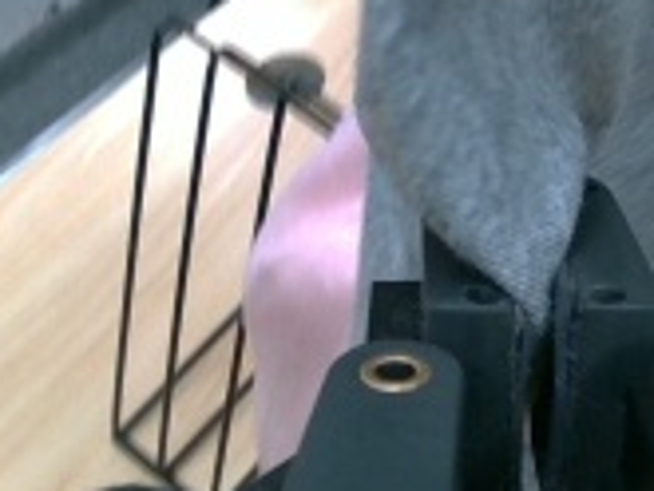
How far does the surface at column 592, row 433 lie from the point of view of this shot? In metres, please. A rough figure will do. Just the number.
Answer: 0.08
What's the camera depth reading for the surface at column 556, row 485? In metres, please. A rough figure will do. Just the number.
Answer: 0.09
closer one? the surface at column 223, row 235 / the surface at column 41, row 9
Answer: surface at column 223, row 235
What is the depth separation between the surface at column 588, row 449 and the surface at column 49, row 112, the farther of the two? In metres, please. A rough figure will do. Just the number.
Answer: 1.30
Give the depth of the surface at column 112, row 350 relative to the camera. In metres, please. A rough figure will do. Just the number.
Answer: 0.44
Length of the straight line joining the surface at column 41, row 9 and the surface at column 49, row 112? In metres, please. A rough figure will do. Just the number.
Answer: 0.26
